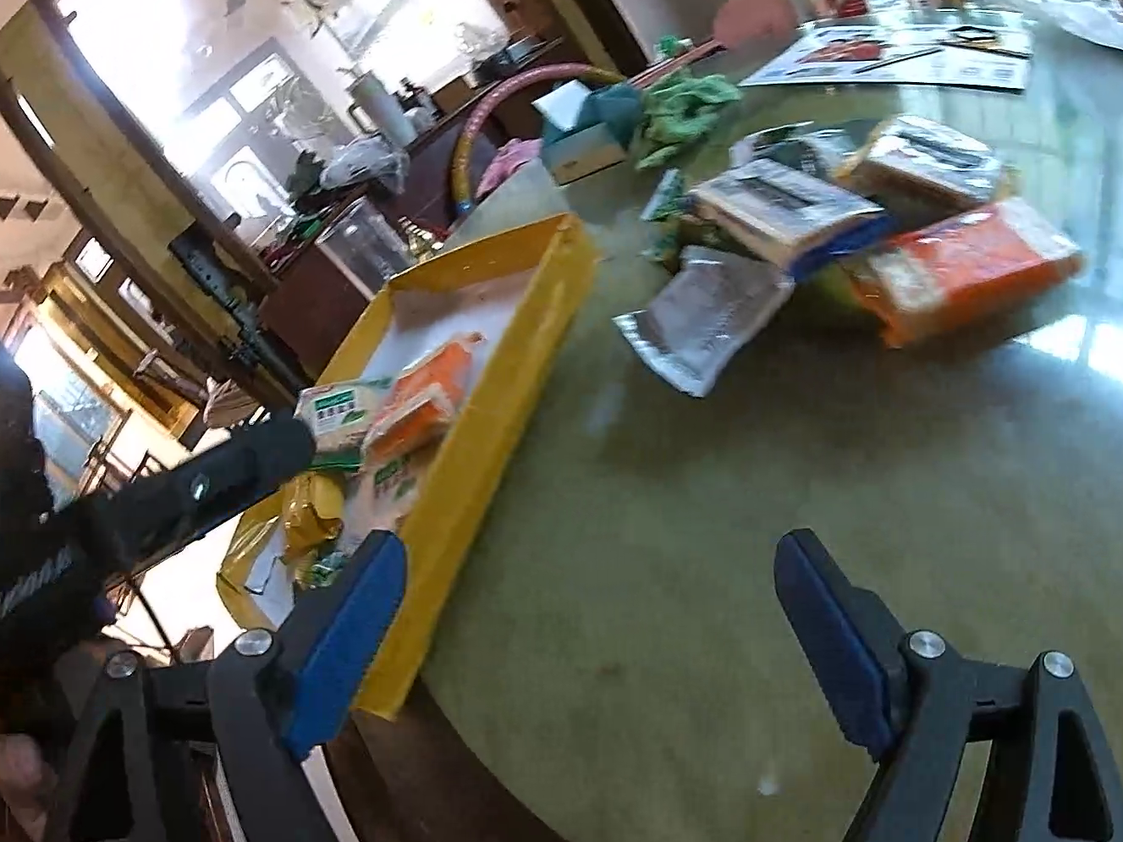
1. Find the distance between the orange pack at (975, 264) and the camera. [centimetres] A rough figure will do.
~17 centimetres.
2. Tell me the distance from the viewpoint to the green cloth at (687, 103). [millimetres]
~433 millimetres.
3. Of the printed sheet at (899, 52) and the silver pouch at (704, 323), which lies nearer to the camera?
The silver pouch.
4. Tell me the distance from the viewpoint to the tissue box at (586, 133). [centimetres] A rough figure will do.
~46 centimetres.
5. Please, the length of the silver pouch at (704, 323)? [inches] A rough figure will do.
~3 inches.
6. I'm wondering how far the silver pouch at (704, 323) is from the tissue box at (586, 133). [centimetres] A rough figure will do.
~31 centimetres.
